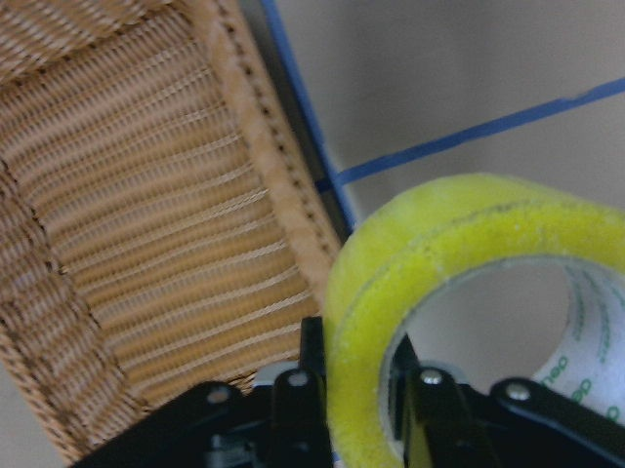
Q1. What distance is the spot at (593,206) from the camera at?
A) 16 centimetres
B) 12 centimetres
A1. B)

Q2. Guess how far the spot at (443,357) is from the lens.
A) 67 centimetres
B) 38 centimetres
C) 118 centimetres
A2. B)

Q3. Depth reading at the spot at (293,86)?
A) 19 centimetres
B) 32 centimetres
C) 89 centimetres
D) 54 centimetres
A3. B)

Q4. Is the spot at (135,376) less than 60 centimetres away from where the picture was taken?
A) No
B) Yes
A4. B)

Q5. The spot at (161,144) is how far from the spot at (135,376)?
A) 18 centimetres
B) 9 centimetres
A5. A)

Q6. The spot at (443,357) to the spot at (293,86), how far?
A) 98 centimetres
B) 25 centimetres
C) 49 centimetres
A6. B)

Q7. distance camera the spot at (237,177)
A) 32 centimetres
B) 16 centimetres
C) 8 centimetres
D) 4 centimetres
A7. A)

